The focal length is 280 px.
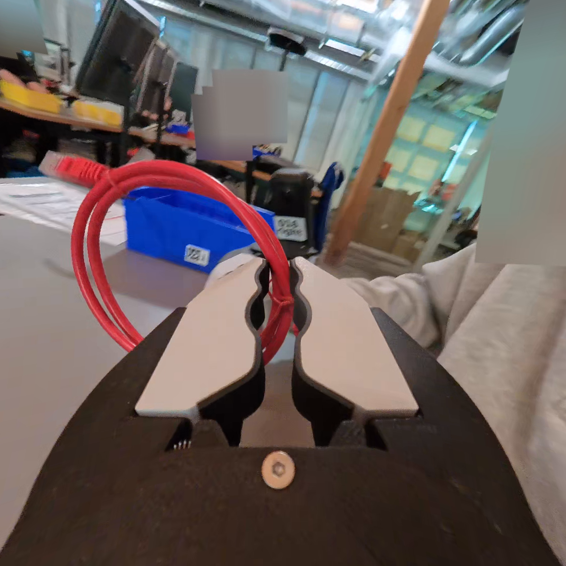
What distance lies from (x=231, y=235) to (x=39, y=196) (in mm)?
464

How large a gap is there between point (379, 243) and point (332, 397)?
4.80 meters

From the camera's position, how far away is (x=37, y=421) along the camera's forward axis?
215 mm

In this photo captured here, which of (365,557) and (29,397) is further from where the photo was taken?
(29,397)

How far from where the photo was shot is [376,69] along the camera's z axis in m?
4.75

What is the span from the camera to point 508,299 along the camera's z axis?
270 mm

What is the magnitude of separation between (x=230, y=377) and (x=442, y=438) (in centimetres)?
4.9

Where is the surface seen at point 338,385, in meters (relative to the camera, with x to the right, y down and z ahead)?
(0.014, 0.025, 0.069)

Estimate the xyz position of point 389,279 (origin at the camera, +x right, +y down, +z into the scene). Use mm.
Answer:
(165, -5, 434)

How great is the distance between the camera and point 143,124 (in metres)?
3.46

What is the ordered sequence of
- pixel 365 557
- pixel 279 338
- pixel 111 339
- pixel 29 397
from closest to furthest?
pixel 365 557, pixel 279 338, pixel 29 397, pixel 111 339

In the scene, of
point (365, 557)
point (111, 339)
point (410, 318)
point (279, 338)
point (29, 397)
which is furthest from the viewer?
point (410, 318)

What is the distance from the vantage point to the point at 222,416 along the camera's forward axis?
0.07 m

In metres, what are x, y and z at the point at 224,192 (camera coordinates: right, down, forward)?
(-0.027, -0.042, 0.128)

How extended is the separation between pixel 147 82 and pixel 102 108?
62.35 inches

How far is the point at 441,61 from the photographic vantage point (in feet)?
11.06

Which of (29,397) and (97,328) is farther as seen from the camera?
(97,328)

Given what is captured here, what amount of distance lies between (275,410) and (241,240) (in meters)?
0.28

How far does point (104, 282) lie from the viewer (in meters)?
0.17

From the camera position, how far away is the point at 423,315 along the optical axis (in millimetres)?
391

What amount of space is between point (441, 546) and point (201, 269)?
0.50 meters

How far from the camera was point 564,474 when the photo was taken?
0.600 ft
